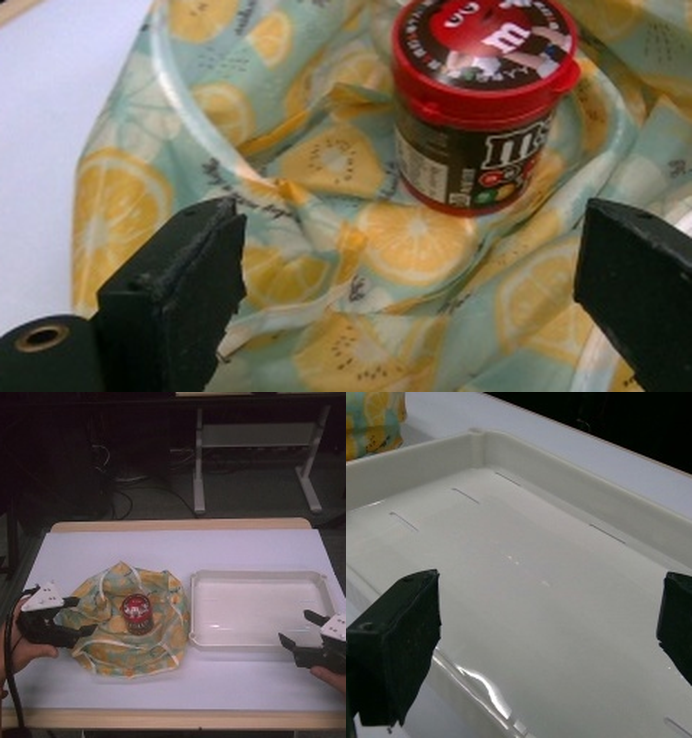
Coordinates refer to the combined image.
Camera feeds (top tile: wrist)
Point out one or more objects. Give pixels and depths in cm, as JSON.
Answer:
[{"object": "crumpled lemon-print cloth bag", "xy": [363, 297], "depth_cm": 19.5}, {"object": "small candy jar", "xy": [479, 96], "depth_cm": 15.2}]

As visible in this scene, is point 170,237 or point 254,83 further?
point 254,83

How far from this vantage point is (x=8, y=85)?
11.77 inches

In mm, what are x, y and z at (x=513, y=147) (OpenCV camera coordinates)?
(60, -17, 172)

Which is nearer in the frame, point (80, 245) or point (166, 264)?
point (166, 264)

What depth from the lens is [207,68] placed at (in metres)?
0.194

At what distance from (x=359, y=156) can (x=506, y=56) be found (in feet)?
0.274

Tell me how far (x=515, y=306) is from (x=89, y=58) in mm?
291

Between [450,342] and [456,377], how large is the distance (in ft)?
0.053

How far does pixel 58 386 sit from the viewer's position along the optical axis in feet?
0.180

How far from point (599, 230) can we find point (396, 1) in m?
0.146

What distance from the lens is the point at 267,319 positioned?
0.451 ft

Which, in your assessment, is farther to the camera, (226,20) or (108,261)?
(226,20)

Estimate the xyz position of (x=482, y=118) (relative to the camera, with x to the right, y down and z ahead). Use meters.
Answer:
(0.045, -0.026, 0.159)

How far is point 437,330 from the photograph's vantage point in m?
0.153

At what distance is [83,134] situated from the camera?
26.9cm

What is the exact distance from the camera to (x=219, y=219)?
89mm

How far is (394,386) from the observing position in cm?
13.6
